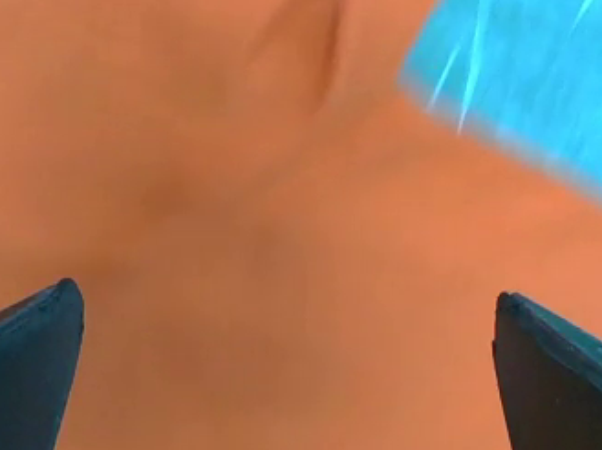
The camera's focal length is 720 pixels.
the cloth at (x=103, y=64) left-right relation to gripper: left
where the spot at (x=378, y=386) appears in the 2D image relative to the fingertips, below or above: below
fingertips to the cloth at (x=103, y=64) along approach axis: 4.7 in
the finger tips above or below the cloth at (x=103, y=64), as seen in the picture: below
